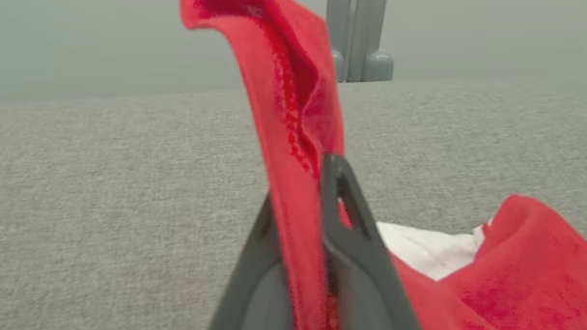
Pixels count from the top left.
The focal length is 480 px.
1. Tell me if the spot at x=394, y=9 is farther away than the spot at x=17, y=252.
yes
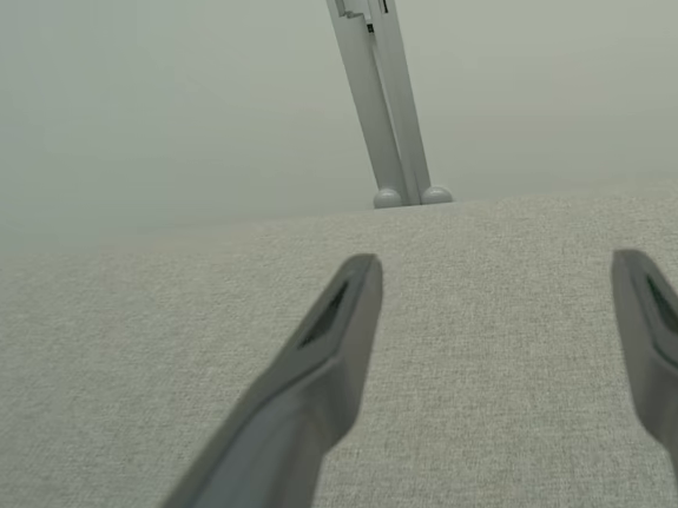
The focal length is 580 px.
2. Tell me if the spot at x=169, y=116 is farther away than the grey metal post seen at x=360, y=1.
yes
